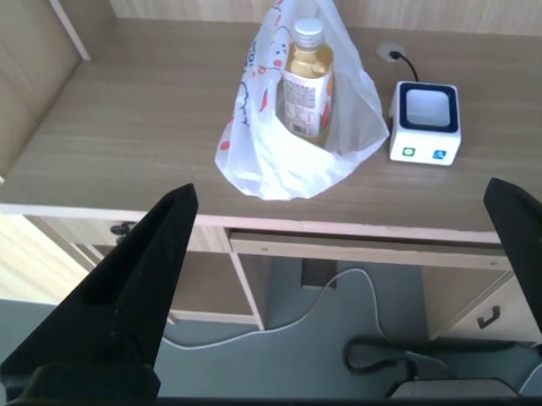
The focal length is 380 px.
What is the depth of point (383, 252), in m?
0.594
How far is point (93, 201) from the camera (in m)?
0.530
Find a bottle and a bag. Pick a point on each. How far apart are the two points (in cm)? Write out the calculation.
Bottle: pixel (308, 68), depth ≈ 48.4 cm
Bag: pixel (276, 167), depth ≈ 47.4 cm
Offset in the image plane ≈ 13.6 cm
Depth offset = 48.4 - 47.4 = 1.0 cm
Distance = sqrt(offset in the image plane^2 + depth offset^2) = sqrt(13.6^2 + 1.0^2) = 13.6 cm
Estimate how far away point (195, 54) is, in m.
0.720
